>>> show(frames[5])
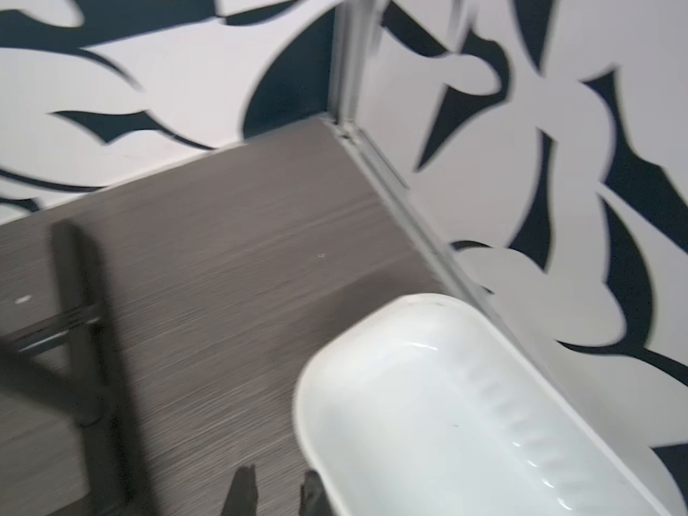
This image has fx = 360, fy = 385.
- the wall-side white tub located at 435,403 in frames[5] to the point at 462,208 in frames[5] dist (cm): 20.7
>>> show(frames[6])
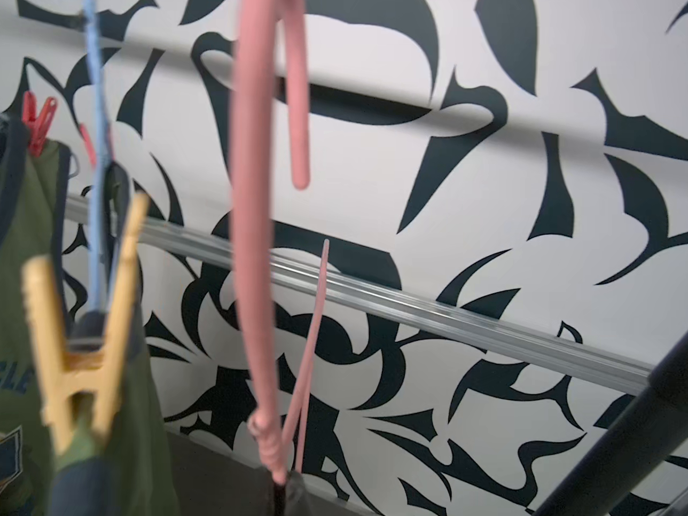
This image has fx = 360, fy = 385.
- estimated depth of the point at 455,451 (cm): 60.1
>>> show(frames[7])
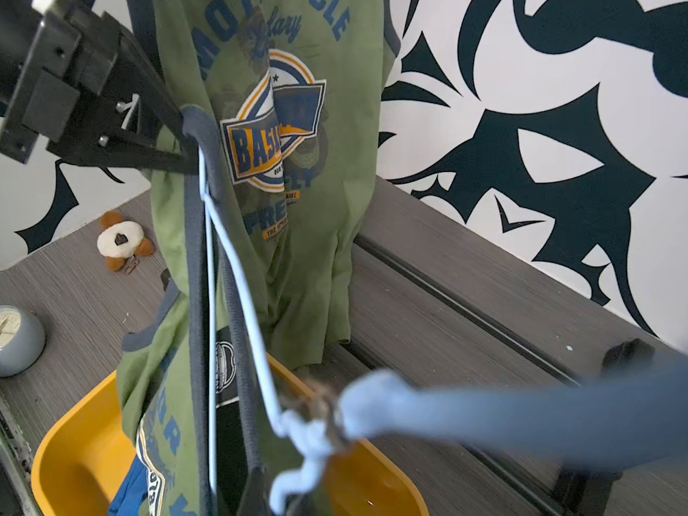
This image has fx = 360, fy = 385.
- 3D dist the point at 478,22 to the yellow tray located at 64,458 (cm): 73.3
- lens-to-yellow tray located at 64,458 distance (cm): 33.3
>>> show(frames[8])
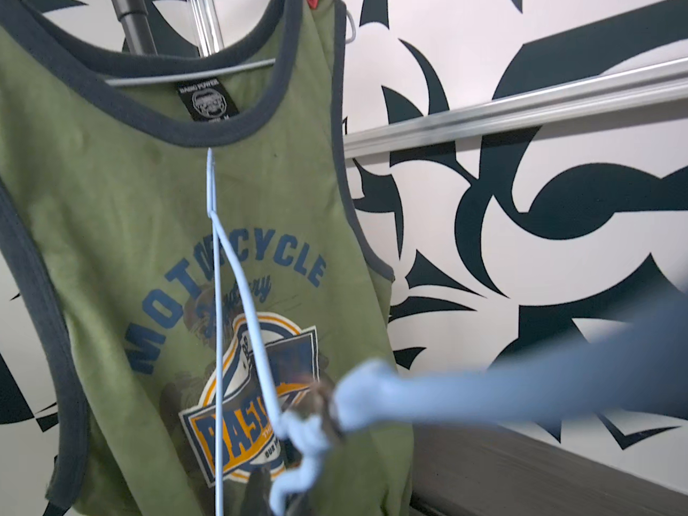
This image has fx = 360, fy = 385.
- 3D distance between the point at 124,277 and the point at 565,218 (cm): 45.2
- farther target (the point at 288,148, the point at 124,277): point at 288,148
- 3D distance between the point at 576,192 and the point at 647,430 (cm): 27.1
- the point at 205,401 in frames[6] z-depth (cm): 65.0
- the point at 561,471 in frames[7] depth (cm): 44.5
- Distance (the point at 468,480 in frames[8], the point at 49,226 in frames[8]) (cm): 52.4
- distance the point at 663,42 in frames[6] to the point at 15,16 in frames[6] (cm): 72.4
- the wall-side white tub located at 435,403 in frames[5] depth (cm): 30.7
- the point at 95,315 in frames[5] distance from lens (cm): 27.8
